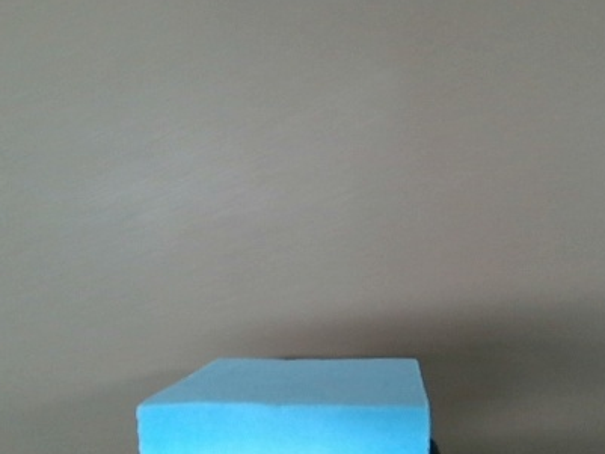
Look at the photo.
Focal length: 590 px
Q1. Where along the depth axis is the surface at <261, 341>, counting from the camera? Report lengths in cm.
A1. 21.2

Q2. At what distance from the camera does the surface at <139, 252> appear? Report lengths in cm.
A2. 21.7

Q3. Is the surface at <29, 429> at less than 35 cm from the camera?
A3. yes

